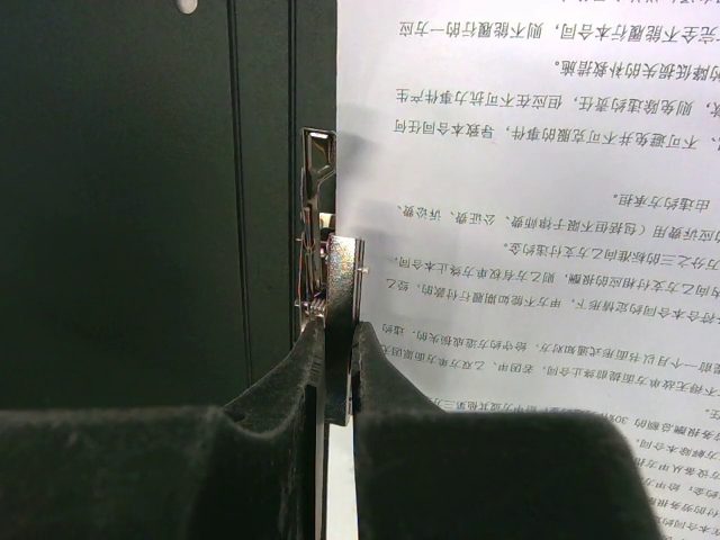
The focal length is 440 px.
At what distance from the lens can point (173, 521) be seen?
3.4 centimetres

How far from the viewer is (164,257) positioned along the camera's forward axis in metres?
0.173

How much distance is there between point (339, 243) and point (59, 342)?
0.154m

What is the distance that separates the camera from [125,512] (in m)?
0.029

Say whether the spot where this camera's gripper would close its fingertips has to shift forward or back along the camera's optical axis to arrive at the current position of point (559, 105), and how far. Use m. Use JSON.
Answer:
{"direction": "back", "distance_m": 0.021}

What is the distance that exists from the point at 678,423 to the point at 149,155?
0.718ft

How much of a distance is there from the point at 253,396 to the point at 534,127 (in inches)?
4.33

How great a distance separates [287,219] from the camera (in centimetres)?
15.8

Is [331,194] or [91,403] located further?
[91,403]

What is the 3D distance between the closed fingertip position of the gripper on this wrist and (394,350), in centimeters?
3.0

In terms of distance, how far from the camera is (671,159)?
0.423 feet

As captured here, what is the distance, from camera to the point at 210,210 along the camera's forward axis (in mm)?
162

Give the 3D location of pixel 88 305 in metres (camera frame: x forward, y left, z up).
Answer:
(0.189, 0.119, -0.014)

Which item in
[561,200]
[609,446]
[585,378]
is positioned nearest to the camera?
[609,446]

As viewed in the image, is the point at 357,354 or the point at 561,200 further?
the point at 561,200

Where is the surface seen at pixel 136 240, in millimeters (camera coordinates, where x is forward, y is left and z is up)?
(172, 89, 13)

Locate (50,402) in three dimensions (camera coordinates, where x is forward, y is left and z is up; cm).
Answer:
(21.8, 15.7, -6.4)

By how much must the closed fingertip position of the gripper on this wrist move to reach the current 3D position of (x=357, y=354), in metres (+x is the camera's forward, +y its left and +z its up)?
(-0.037, -0.004, -0.001)

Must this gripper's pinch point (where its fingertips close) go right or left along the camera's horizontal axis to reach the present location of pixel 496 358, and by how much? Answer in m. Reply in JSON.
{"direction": "right", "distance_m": 0.055}

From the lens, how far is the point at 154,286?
0.586 feet

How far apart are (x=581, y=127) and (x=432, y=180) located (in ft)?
0.152

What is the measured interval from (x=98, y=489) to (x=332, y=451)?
0.578 ft

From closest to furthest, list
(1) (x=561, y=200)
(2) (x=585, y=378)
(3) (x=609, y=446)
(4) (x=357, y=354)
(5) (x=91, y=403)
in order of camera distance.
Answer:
1. (3) (x=609, y=446)
2. (4) (x=357, y=354)
3. (1) (x=561, y=200)
4. (2) (x=585, y=378)
5. (5) (x=91, y=403)

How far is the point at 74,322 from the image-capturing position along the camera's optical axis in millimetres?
194

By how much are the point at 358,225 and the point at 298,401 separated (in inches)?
3.29

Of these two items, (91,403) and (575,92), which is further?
(91,403)

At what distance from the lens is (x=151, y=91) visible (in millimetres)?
149
